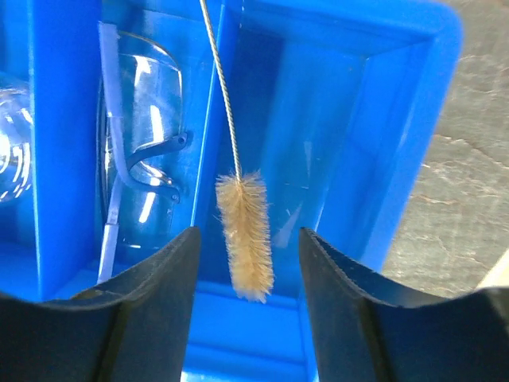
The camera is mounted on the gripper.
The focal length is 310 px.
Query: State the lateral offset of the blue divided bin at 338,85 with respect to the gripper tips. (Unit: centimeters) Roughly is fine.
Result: Just about 5 centimeters to the right.
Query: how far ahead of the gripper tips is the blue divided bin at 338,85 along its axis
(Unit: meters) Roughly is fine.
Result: It's 0.09 meters.
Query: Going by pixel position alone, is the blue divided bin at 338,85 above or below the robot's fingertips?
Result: In the image, the blue divided bin at 338,85 is above the robot's fingertips.
